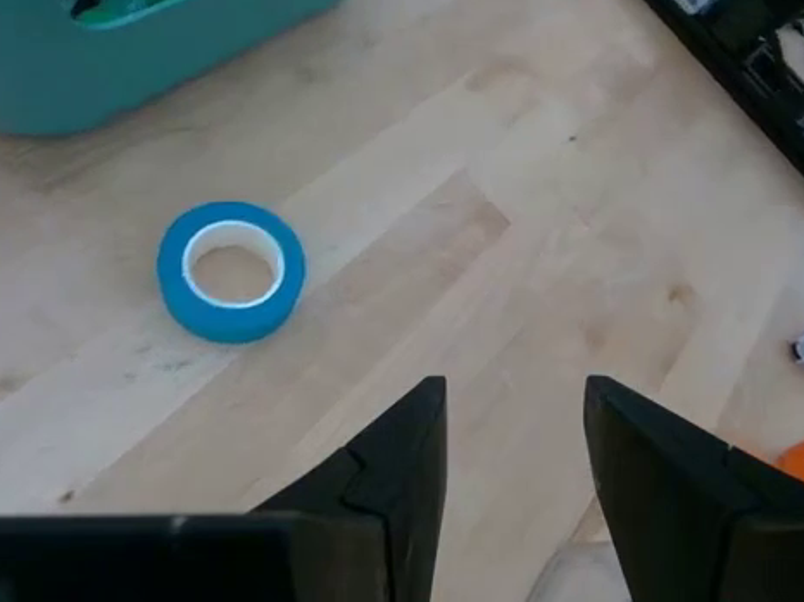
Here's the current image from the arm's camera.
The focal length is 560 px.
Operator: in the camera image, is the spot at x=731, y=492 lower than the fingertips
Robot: Yes.
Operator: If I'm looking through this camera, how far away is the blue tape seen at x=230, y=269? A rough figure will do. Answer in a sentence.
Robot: The camera is 0.27 m from the blue tape seen at x=230, y=269.
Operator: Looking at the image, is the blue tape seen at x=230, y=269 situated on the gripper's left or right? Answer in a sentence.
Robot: Pretty sure it's left.
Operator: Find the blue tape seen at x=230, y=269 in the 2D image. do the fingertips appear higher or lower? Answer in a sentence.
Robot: The fingertips are lower in the 2D image.
